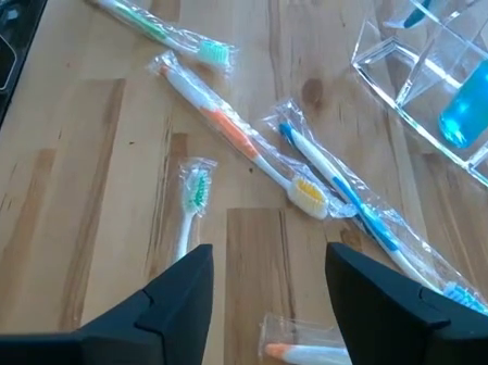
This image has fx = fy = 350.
1. From the hand camera, give the small teal tube at pixel [484, 92]'s vertical offset from the gripper centerline. In centimetres, please.
Up: 3.9 cm
2. How far is the small teal tube at pixel [484, 92] beyond where the jaws currently end, along the gripper axis in centimetres?
12.5 cm
3. How far should you strafe to line up with the small teal tube at pixel [484, 92] in centimetres?
Right: 13.7 cm
